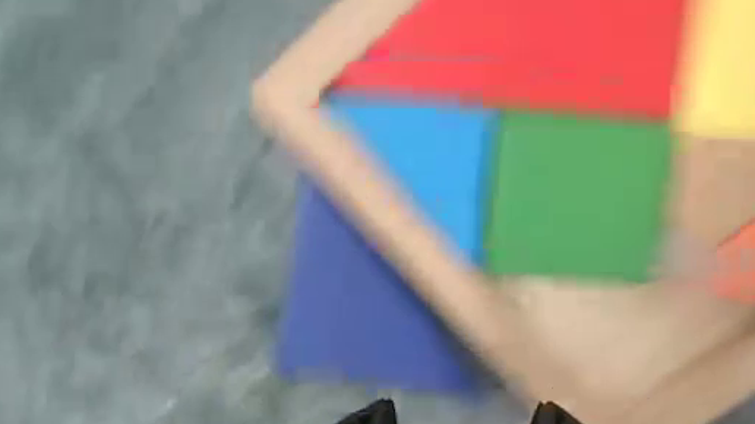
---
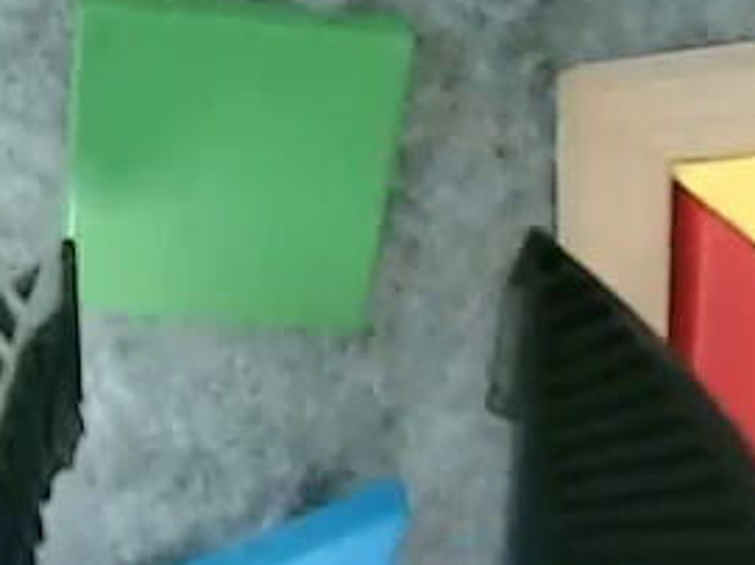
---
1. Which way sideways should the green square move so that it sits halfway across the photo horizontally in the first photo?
left
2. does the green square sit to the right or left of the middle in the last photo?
left
